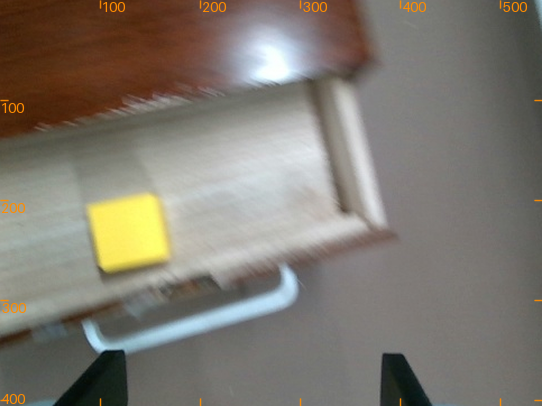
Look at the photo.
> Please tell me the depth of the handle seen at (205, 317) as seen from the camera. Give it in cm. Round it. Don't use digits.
Thirty-six centimetres
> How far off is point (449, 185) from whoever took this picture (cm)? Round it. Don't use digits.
Fifty-five centimetres
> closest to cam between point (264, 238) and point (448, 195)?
Point (264, 238)
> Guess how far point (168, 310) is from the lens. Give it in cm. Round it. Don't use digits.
Forty-nine centimetres
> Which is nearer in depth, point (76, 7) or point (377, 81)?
Point (76, 7)
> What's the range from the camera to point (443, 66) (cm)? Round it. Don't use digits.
Fifty-six centimetres
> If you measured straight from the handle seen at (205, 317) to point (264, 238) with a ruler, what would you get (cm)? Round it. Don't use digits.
Nine centimetres
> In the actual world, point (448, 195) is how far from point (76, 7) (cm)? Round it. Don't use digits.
Forty-five centimetres
